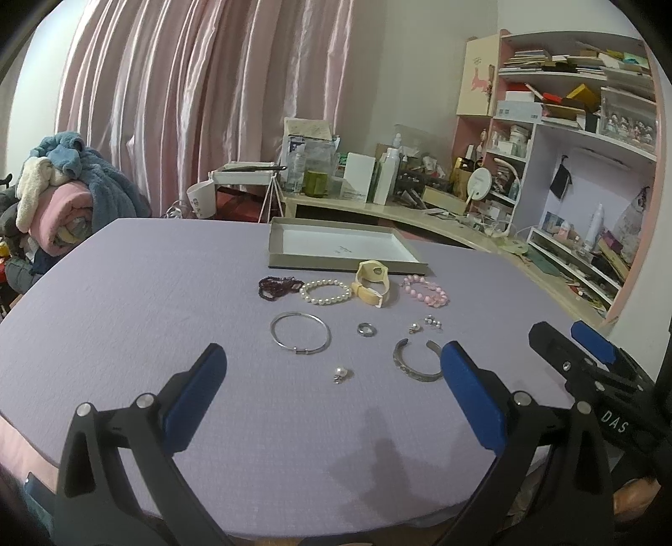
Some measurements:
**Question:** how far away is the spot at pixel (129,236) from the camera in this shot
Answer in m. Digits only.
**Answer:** 0.433

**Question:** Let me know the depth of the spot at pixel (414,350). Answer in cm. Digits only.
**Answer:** 30.2

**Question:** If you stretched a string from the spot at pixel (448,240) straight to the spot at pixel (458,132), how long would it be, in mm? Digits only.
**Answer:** 785

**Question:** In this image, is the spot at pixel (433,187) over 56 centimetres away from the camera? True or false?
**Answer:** true

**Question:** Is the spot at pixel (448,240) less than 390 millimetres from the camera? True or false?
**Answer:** false

